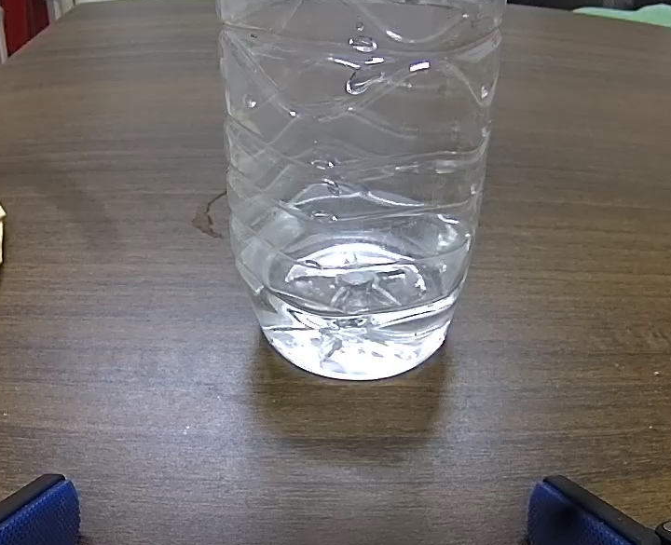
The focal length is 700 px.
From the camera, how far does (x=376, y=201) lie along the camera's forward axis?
0.154 meters

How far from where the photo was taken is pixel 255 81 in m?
0.146

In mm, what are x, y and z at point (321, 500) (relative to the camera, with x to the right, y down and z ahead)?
(-3, 53, 157)

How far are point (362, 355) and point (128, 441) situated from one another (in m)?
0.065

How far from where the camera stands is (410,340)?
18.4 cm

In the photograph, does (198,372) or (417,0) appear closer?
(417,0)

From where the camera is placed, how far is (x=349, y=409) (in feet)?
0.599

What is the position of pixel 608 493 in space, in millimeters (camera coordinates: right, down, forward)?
(69, 54, 160)

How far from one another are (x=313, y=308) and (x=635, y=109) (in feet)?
0.996

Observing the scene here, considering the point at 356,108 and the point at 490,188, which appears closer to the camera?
the point at 356,108

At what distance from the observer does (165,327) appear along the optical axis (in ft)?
0.683

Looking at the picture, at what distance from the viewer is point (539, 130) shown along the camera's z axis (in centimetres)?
34.8

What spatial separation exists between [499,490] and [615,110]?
296 millimetres

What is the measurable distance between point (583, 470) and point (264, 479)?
0.081 metres

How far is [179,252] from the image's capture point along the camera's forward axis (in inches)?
9.57

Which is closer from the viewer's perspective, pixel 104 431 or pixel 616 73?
pixel 104 431

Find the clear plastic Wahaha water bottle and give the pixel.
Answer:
(360, 63)

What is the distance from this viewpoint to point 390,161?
149mm
